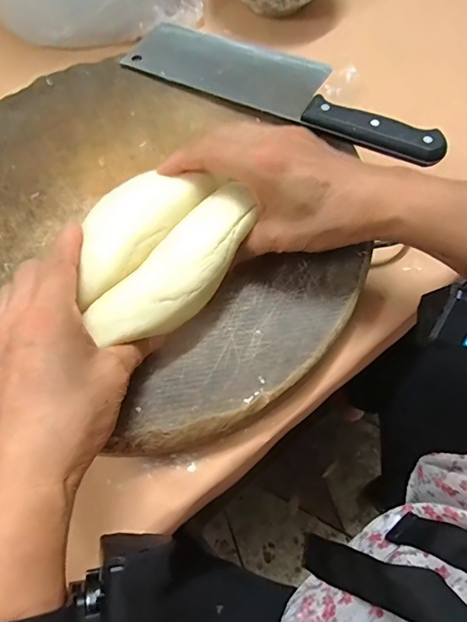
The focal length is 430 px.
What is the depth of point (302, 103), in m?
0.361
